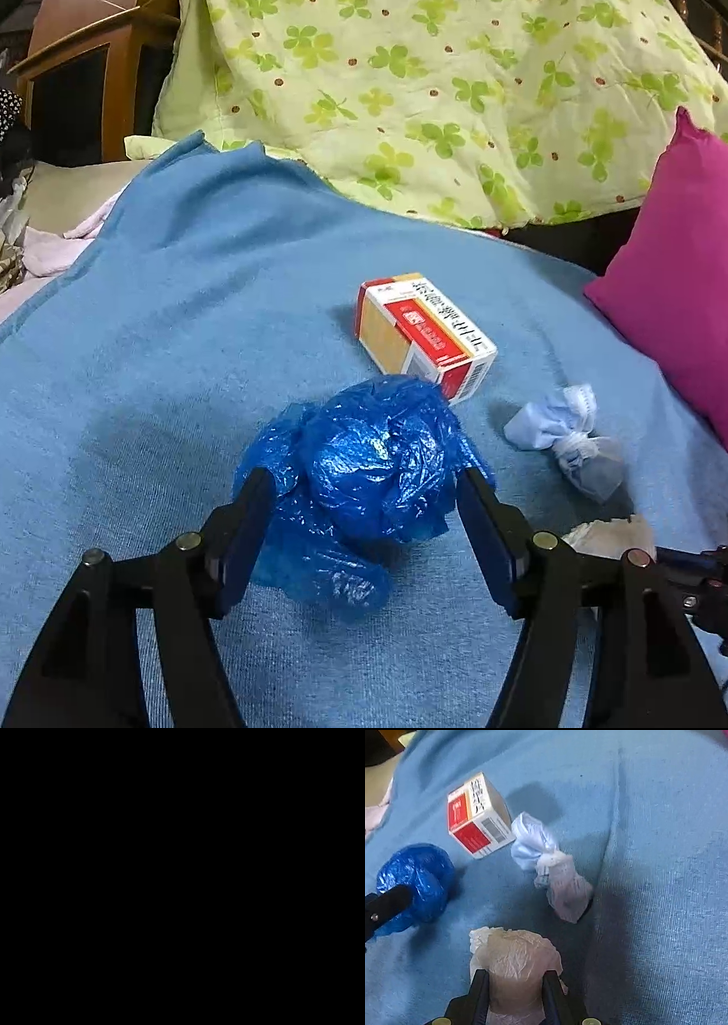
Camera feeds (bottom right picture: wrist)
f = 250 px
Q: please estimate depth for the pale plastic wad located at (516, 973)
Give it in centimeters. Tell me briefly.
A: The pale plastic wad located at (516, 973) sits 10.7 cm from the camera.
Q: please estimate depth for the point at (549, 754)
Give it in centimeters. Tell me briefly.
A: The point at (549, 754) sits 34.5 cm from the camera.
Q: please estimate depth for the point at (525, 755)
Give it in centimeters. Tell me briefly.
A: The point at (525, 755) sits 37.3 cm from the camera.
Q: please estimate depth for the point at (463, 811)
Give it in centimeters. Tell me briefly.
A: The point at (463, 811) sits 21.9 cm from the camera.
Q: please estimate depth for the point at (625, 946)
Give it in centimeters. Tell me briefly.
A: The point at (625, 946) sits 13.7 cm from the camera.
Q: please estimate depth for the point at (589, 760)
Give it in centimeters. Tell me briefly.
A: The point at (589, 760) sits 28.7 cm from the camera.
